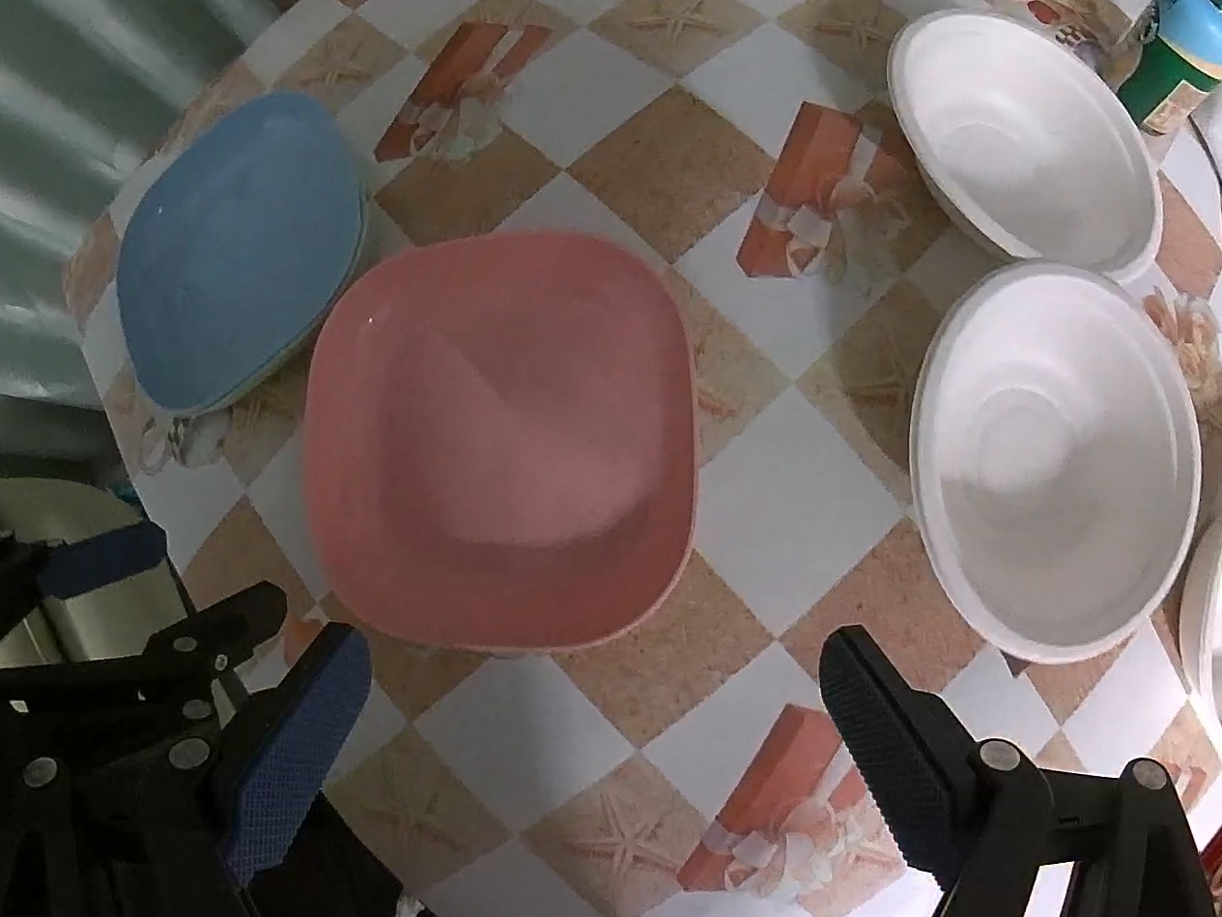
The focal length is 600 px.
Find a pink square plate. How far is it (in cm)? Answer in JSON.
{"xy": [501, 442], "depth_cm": 21.6}
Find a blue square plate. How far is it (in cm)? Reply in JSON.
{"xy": [241, 248], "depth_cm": 23.6}
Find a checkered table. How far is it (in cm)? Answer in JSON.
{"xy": [781, 500], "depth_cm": 19.9}
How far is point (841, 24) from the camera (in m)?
0.21
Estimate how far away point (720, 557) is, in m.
0.20
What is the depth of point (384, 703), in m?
0.21
